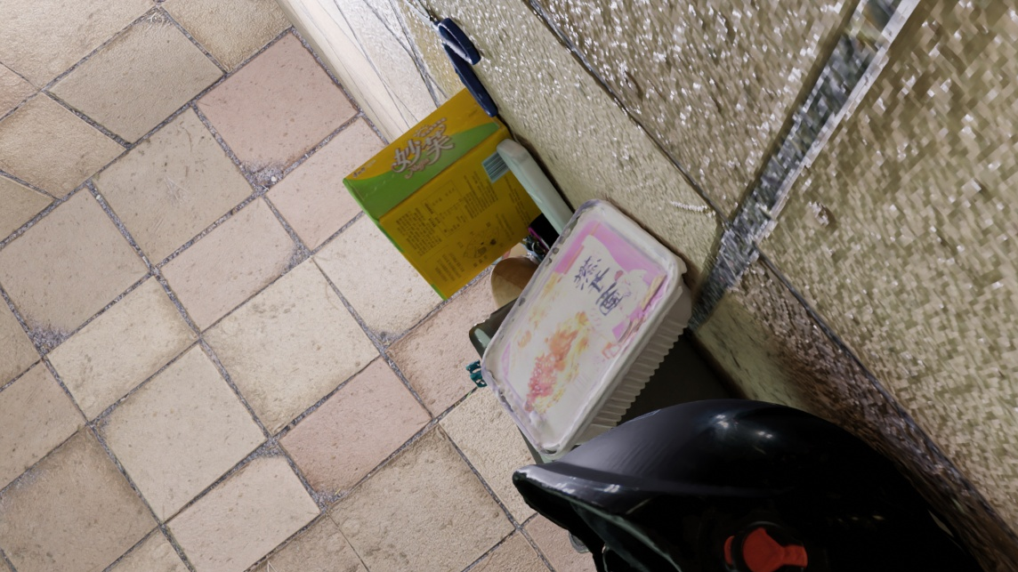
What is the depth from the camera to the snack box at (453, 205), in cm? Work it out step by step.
Opposite edges: (380, 230), (508, 130)
Real span parallel to the image plane ≈ 17.3 cm
Span in pixels = √((508 - 380)² + (230 - 130)²) = 162 px
Focal length ≈ 820 px
Distance = focal length × real span / span in pixels = 820 × 17.3 / 162 = 87.6 cm
